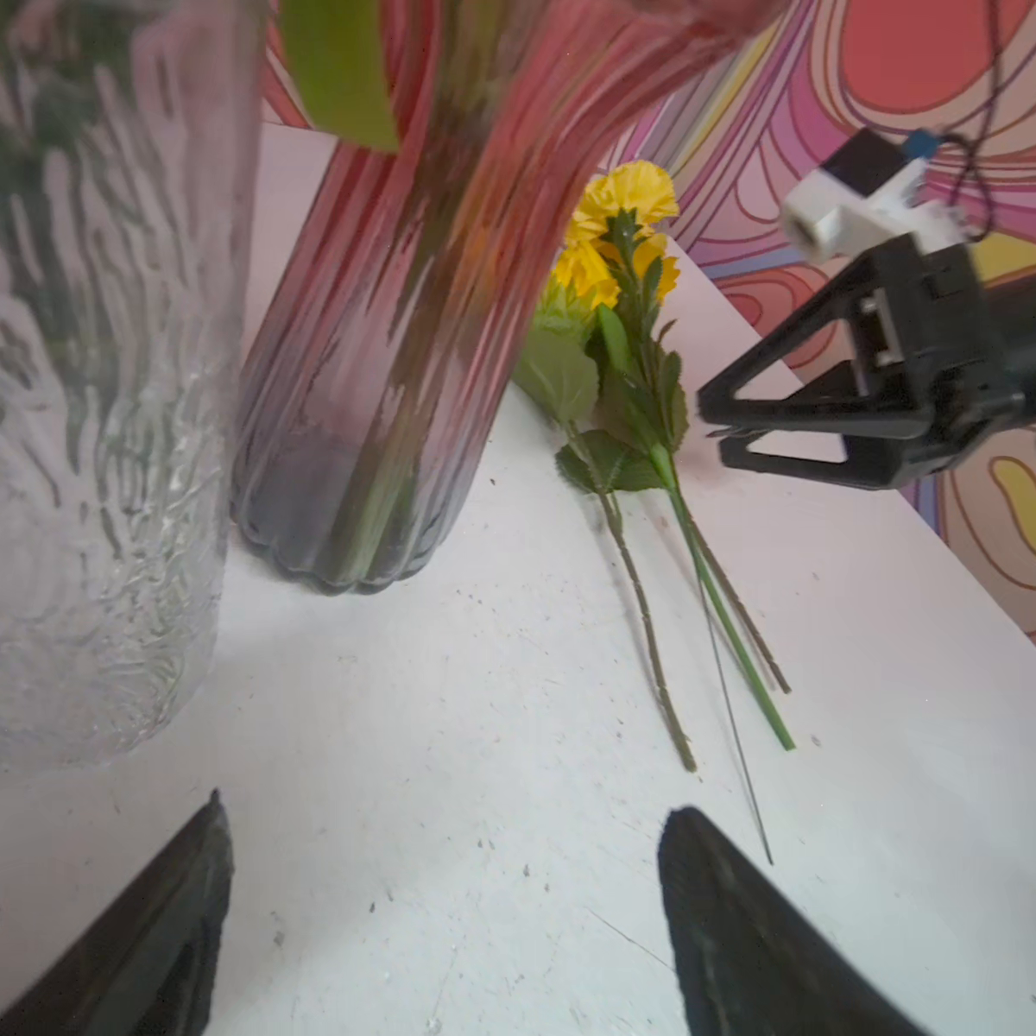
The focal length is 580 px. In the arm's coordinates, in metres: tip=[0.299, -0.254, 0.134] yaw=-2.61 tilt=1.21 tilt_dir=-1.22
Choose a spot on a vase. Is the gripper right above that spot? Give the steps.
Vase: at (373, 378)
Spot straight below the gripper: (285, 928)
Gap right in the picture ≈ -0.018 m (as if seen from straight overhead; perspective puts the point's pixel right of the landing spot)
Gap up in the picture ≈ 0.114 m
Picture right, in the arm's axes = (cos(yaw), sin(yaw)) = (cos(-2.61), sin(-2.61)) = (-0.862, -0.507)
Picture up, in the arm's axes = (-sin(yaw), cos(yaw)) = (0.507, -0.862)
Move = gap right × picture right + gap up × picture up = -0.018 × (-0.862, -0.507) + 0.114 × (0.507, -0.862) = (0.073, -0.089) m
Target = tip + move = (0.299, -0.254) + (0.073, -0.089) = (0.372, -0.343) m
Distance to move = √(0.073² + (-0.089)²) = 0.115 m
Lined up (within 0.02 m)? 0.115 ≥ 0.02, so no
